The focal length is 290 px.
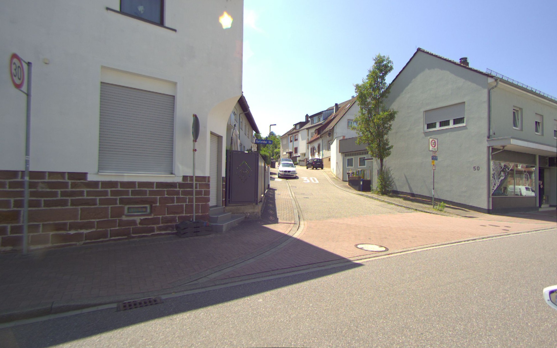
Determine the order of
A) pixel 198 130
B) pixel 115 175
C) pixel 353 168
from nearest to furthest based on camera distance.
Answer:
1. pixel 115 175
2. pixel 198 130
3. pixel 353 168

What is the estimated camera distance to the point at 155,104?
7.34m

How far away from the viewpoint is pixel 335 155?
27782 millimetres

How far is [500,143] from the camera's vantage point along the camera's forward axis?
1446 centimetres

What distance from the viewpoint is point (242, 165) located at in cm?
1027

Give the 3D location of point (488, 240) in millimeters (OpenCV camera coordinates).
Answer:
(5583, 1659, 7649)

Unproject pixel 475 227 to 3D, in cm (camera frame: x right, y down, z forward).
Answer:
(642, 164, 941)

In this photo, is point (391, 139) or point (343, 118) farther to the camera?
point (343, 118)

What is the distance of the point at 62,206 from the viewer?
19.8ft

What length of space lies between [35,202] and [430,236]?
9.45 m

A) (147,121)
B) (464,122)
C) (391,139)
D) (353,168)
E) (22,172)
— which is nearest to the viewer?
(22,172)

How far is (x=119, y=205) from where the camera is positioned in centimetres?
668

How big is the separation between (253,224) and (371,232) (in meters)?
3.47

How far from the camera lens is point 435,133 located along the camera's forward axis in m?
16.9

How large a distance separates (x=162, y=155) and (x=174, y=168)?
0.48 m

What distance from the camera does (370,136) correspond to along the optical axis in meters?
18.9

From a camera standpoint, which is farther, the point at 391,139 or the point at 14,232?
the point at 391,139

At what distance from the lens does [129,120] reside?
7.00m

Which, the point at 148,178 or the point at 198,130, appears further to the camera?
the point at 198,130

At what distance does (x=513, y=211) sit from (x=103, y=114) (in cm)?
1884

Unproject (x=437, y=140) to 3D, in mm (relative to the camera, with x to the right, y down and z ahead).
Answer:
(9233, -1999, 16850)

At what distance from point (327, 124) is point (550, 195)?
27462 millimetres

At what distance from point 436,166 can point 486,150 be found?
2.69m
